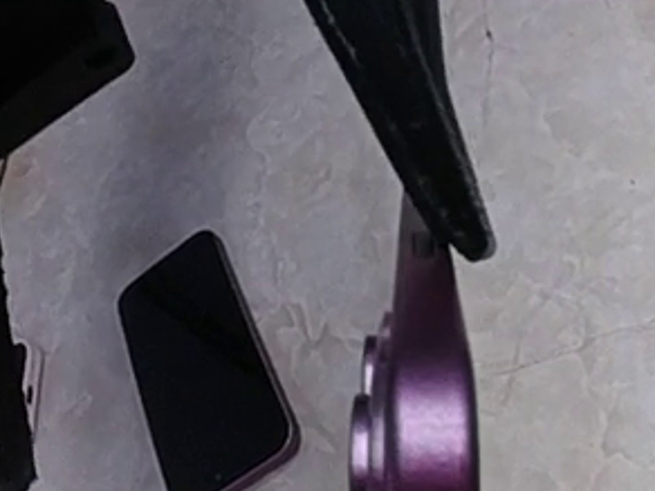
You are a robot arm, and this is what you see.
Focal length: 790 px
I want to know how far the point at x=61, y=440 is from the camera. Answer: 41.7 cm
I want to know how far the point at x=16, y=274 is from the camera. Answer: 51.6 cm
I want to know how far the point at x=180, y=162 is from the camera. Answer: 48.0 cm
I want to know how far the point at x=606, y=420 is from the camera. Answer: 27.5 cm
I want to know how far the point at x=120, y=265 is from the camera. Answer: 46.2 cm
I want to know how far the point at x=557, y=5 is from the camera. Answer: 38.5 cm
